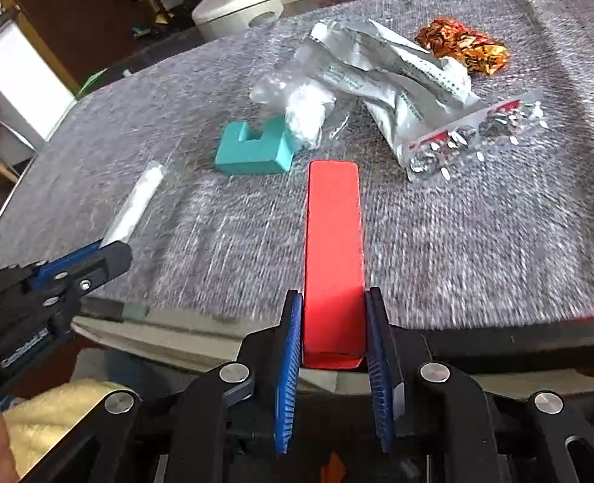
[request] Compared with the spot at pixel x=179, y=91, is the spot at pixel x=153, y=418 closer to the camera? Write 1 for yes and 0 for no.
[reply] 1
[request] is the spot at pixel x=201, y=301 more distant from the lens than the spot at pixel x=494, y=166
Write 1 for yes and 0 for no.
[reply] 1
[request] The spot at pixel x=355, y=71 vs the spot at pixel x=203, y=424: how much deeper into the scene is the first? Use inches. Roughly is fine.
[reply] Compared with the spot at pixel x=203, y=424, the spot at pixel x=355, y=71 is farther from the lens by 7in.
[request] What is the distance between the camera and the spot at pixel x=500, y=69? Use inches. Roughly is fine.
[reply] The spot at pixel x=500, y=69 is at a depth of 10in.
